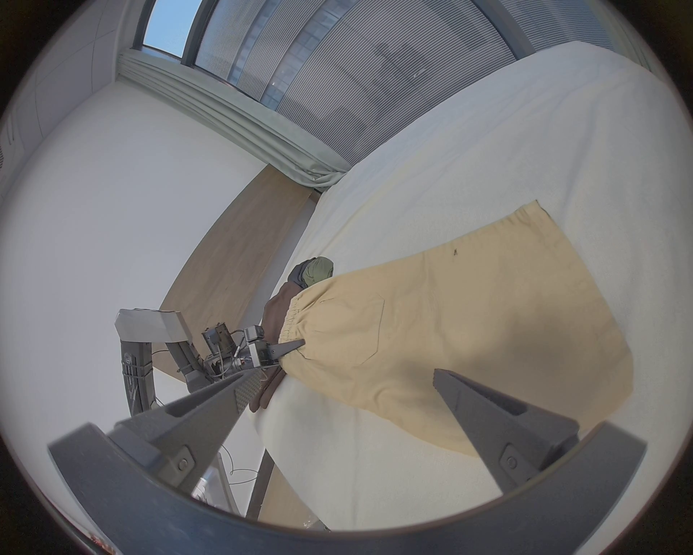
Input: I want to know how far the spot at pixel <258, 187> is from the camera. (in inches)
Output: The camera is 43.2 in from the spot at pixel <258, 187>.
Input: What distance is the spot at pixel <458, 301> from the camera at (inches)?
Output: It's about 8.1 in away.
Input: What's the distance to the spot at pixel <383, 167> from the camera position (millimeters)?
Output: Approximately 686 mm.
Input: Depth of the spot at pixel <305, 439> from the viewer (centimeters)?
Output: It's 28.6 cm away.
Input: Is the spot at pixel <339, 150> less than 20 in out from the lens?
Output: no
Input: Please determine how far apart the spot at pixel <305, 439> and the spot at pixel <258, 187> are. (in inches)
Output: Straight line: 51.7 in.
